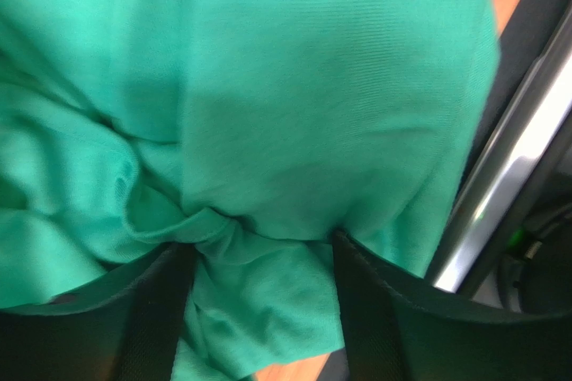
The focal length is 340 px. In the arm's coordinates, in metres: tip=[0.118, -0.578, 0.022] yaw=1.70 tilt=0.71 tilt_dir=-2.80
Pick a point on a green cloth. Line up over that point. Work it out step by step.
Green cloth: pixel (255, 119)
Spot straight below the gripper: (263, 237)
Error right in the image ≈ 0.001 m
Error up in the image ≈ 0.050 m
Image right, in the arm's axes = (cos(yaw), sin(yaw)) = (cos(1.70), sin(1.70)) = (-0.129, 0.992)
Image up, in the arm's axes = (-sin(yaw), cos(yaw)) = (-0.992, -0.129)
Move = error right * image right + error up * image up = 0.001 * (-0.129, 0.992) + 0.050 * (-0.992, -0.129) = (-0.050, -0.005) m
New position = tip + move = (0.118, -0.578) + (-0.050, -0.005) = (0.068, -0.583) m
Length of the move = sqrt((-0.050)^2 + (-0.005)^2) = 0.050 m
Lined up already (within 0.02 m)? 0.050 >= 0.02, so no
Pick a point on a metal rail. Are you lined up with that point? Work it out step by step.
Metal rail: pixel (510, 159)
Spot straight below the gripper: (263, 237)
Error right in the image ≈ 0.095 m
Error up in the image ≈ 0.037 m
Image right, in the arm's axes = (cos(yaw), sin(yaw)) = (cos(1.70), sin(1.70)) = (-0.129, 0.992)
Image up, in the arm's axes = (-sin(yaw), cos(yaw)) = (-0.992, -0.129)
Move = error right * image right + error up * image up = 0.095 * (-0.129, 0.992) + 0.037 * (-0.992, -0.129) = (-0.049, 0.089) m
New position = tip + move = (0.118, -0.578) + (-0.049, 0.089) = (0.069, -0.489) m
Length of the move = sqrt((-0.049)^2 + 0.089^2) = 0.102 m
Lined up (within 0.02 m)? 0.102 >= 0.02, so no
